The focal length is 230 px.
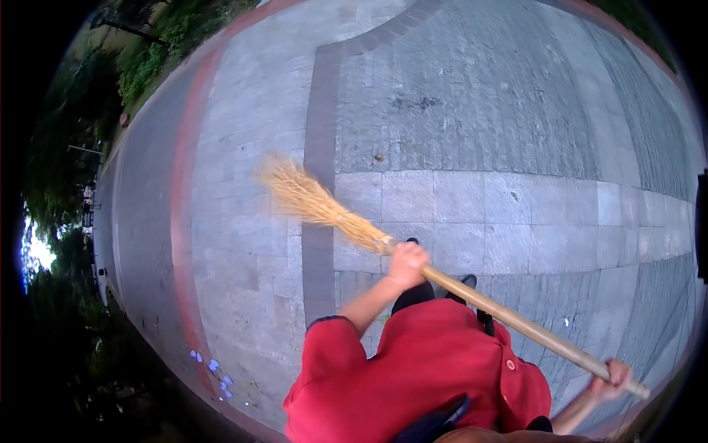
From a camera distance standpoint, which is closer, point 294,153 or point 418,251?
point 418,251

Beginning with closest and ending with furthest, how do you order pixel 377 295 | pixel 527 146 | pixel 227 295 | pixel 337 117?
pixel 377 295
pixel 527 146
pixel 337 117
pixel 227 295

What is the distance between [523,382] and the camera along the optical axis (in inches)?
7.61

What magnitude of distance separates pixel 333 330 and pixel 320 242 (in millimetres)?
1161

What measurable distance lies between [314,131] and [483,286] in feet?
4.863

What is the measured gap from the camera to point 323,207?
77.3 centimetres

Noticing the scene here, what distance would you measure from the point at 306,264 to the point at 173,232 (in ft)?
7.543

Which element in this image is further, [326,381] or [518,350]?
[518,350]

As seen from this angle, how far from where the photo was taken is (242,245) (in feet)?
5.621

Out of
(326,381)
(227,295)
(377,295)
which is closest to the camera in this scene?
(326,381)

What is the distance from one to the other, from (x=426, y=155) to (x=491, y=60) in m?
0.964

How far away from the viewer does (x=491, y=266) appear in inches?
45.16

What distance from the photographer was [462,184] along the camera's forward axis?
1.207m

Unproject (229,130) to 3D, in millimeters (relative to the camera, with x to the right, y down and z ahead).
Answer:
(-1323, -915, 1759)

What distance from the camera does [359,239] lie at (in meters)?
0.632

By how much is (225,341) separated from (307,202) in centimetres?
212.7

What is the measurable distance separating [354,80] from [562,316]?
7.004 feet

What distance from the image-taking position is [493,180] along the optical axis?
1162mm

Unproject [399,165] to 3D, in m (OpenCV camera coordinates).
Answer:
(0.194, -0.362, 1.312)

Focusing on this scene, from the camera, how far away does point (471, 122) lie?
117.8 cm

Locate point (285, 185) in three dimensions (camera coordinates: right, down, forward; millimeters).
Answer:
(-345, -171, 920)

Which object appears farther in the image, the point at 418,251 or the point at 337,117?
the point at 337,117

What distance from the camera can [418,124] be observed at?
1.276m
